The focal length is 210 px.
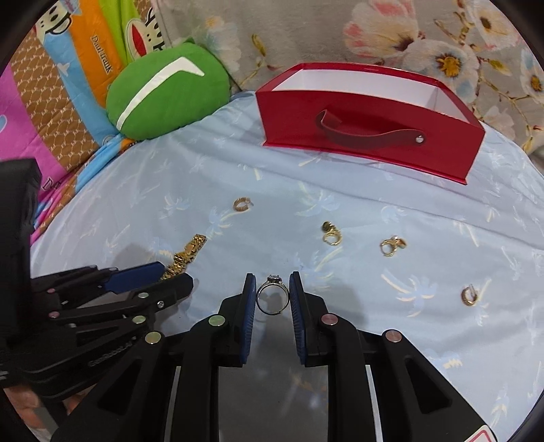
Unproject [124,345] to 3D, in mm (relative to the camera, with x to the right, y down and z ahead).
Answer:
(-63, 50, 63)

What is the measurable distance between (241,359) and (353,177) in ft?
0.727

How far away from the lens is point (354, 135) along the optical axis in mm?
211

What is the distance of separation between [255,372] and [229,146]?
0.317 meters

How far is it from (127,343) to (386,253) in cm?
18.9

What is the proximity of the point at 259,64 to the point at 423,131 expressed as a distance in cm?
46.1

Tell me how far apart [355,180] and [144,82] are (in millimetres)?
555

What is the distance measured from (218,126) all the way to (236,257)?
1.109ft

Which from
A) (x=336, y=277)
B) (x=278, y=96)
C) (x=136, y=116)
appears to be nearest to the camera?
(x=336, y=277)

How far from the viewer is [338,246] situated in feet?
0.563

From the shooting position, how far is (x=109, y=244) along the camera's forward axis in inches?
8.20

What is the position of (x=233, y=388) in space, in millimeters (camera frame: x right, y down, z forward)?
(-26, 104, 106)

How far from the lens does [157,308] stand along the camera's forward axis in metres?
0.110

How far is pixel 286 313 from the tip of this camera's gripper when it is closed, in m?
0.027

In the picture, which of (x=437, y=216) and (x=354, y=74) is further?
(x=354, y=74)

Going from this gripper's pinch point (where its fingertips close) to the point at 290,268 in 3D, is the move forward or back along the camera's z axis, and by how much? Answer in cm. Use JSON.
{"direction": "forward", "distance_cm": 3.5}

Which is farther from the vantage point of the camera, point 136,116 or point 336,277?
point 136,116

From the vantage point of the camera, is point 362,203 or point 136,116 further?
point 136,116

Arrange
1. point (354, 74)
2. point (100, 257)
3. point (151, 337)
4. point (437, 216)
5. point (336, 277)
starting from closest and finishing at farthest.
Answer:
1. point (151, 337)
2. point (336, 277)
3. point (437, 216)
4. point (100, 257)
5. point (354, 74)

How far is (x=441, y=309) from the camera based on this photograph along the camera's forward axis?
0.383 feet

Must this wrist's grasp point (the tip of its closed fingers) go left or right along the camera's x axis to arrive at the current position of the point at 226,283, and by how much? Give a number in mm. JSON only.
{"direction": "left", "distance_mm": 38}

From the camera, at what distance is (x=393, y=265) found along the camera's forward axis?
152 millimetres

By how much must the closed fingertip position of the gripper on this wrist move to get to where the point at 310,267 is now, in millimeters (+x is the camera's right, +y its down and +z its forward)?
(28, -6, 33)

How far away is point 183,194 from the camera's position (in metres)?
0.250

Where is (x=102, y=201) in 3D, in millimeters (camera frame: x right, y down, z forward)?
(-304, -49, 284)

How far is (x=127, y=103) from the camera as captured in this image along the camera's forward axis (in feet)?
1.233

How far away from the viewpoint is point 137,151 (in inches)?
15.97
